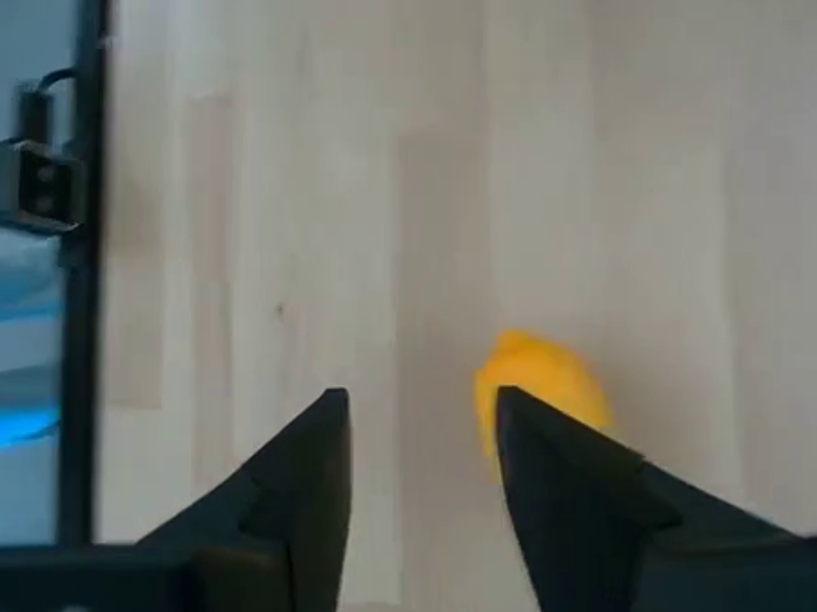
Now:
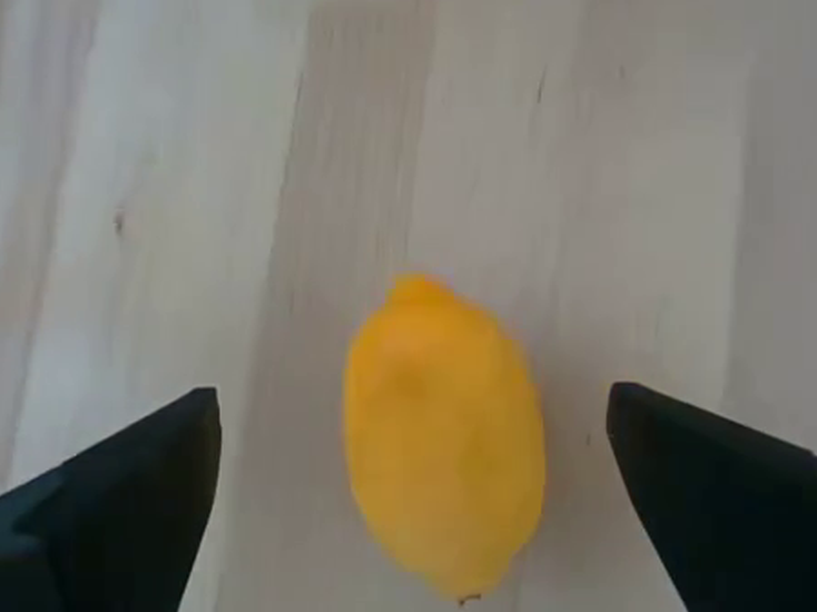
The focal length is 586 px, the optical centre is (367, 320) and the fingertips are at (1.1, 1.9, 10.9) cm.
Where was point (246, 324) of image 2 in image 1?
[386, 373]
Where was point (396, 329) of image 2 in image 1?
[507, 370]
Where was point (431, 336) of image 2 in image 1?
[531, 372]
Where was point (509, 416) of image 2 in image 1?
[593, 416]
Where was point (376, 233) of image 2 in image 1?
[472, 298]
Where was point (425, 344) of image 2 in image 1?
[533, 380]
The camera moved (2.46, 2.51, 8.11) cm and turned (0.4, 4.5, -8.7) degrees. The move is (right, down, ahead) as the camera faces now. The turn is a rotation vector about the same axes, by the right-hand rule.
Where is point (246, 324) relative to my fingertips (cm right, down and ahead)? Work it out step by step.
Match in image 1: (386, 373)
Lens distortion: small
With the camera's turn undone = (386, 373) rotated by (-0.4, -4.5, 8.7) degrees = (332, 376)
Shift in x = 332 − 246 = 86 px
Pixels from centre = 332 − 367 = -35 px
Depth = (focal length × move right − pixels from centre × move ahead) / shift = (586 × 2.46 − (-35) × 8.11) / 86 = (1441.56 − (-283.85)) / 86 = 1725.41 / 86 = 20.1 cm
Right of the camera = (x − centre x) × depth / focal length = (246 − 367) × 20.1 / 586 = -4.2 cm
Down from the camera = (y − centre y) × depth / focal length = (324 − 320) × 20.1 / 586 = 0.1 cm
From the fingertips = (right, down, depth) − fingertips = (-4.2, 0.1, 20.1) − (1.1, 1.9, 10.9) = (-5.3, -1.8, 9.2) cm
Between the fingers? no
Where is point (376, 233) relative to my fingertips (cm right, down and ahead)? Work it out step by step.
Match in image 1: (472, 298)
Lens distortion: small
With the camera's turn undone = (472, 298) rotated by (-0.4, -4.5, 8.7) degrees = (427, 315)
Shift in y = 315 − 233 = 82 px
Pixels from centre = 315 − 320 = -5 px
Depth = (focal length × move down − pixels from centre × move ahead) / shift = (586 × 2.51 − (-5) × 8.11) / 82 = (1470.86 − (-40.55)) / 82 = 1511.41 / 82 = 18.4 cm
Right of the camera = (x − centre x) × depth / focal length = (376 − 367) × 18.4 / 586 = 0.3 cm
Down from the camera = (y − centre y) × depth / focal length = (233 − 320) × 18.4 / 586 = -2.7 cm
From the fingertips = (right, down, depth) − fingertips = (0.3, -2.7, 18.4) − (1.1, 1.9, 10.9) = (-0.8, -4.6, 7.5) cm
Between the fingers? no
